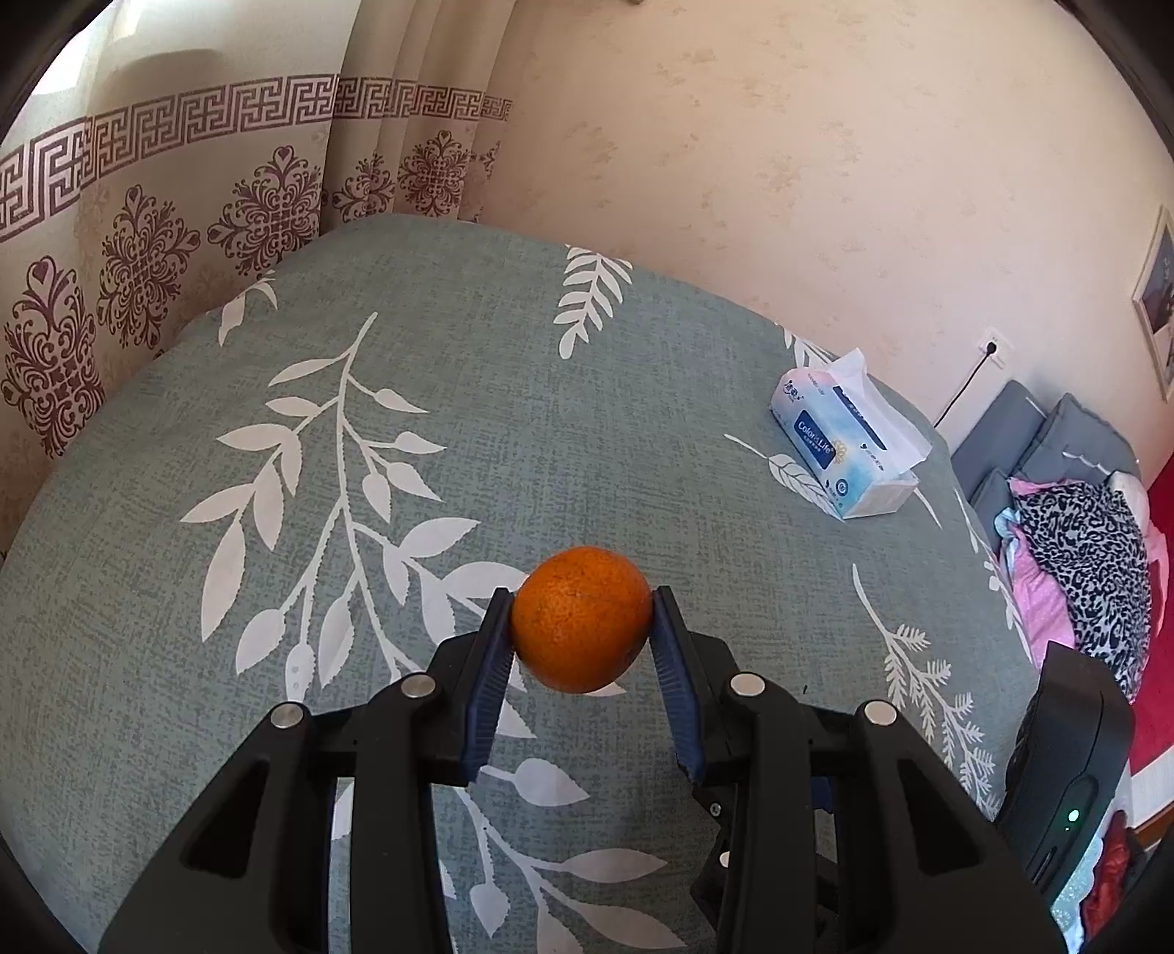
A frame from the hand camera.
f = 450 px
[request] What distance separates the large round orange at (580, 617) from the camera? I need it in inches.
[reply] around 4.0 inches
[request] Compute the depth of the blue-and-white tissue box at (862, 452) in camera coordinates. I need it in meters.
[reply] around 0.284 meters
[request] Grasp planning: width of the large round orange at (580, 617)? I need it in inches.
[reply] around 1.5 inches
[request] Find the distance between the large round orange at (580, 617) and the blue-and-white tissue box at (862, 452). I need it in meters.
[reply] around 0.279 meters
